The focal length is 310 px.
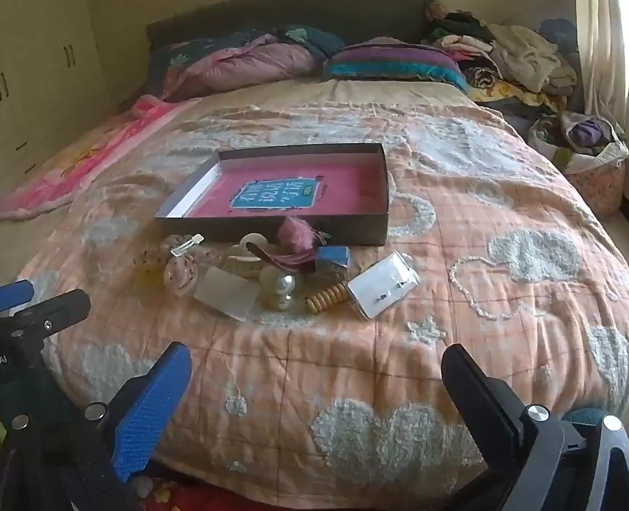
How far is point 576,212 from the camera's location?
34.8cm

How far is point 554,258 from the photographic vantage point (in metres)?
0.302

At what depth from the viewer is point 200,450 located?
233 millimetres

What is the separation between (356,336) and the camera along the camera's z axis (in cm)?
26.2

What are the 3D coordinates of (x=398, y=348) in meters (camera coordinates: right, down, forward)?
(0.071, 0.079, 0.247)

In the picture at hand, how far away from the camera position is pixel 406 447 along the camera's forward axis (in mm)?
207

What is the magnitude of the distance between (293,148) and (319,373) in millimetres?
397

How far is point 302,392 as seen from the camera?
0.786ft

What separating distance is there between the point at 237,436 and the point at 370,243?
0.803 ft

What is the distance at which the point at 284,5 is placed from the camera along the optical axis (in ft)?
5.363

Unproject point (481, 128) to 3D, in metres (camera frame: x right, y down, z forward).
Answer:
(0.418, -0.321, 0.646)

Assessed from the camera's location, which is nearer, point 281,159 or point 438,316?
point 438,316

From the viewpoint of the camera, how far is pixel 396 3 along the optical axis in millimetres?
1515

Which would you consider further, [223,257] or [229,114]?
[229,114]

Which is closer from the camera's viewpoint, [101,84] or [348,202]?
[348,202]

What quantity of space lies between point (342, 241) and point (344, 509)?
291 millimetres

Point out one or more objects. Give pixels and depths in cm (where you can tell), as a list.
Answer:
- metal clip (187, 245): 32.1 cm
- small blue box (333, 255): 29.1 cm
- fuzzy pink pom-pom (296, 231): 30.9 cm
- tan coil hair tie (328, 299)

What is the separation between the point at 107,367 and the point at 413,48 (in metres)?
1.492
